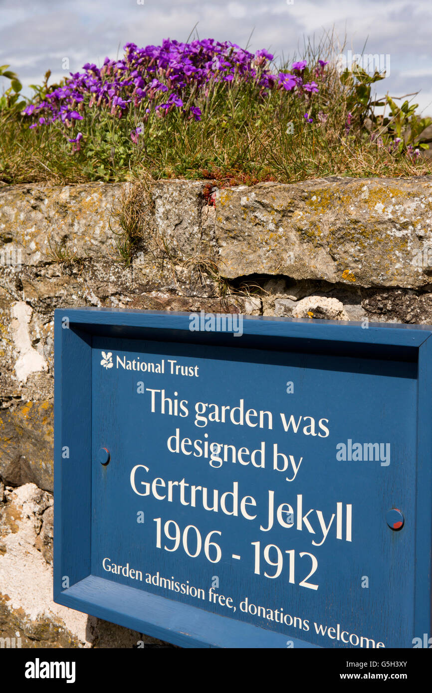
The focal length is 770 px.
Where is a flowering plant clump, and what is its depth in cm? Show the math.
Pixel: (164, 83)
Endpoints: (23, 111), (324, 62)
Span in pixels = √((324 - 23)² + (111 - 62)²) = 305 px
Actual span ≈ 48.0 cm
Depth = focal length · actual span / span in pixels = 770 · 48.0 / 305 = 121.2 cm
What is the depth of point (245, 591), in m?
0.873
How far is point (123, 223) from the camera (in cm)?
97.5
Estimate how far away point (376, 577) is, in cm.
81.6
